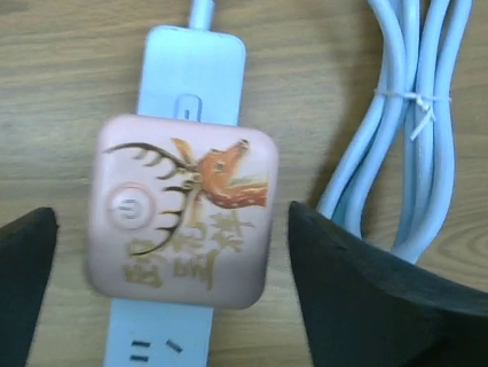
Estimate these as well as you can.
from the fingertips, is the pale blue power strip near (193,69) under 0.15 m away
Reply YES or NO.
YES
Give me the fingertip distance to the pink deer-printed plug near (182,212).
0.016 m in a straight line.
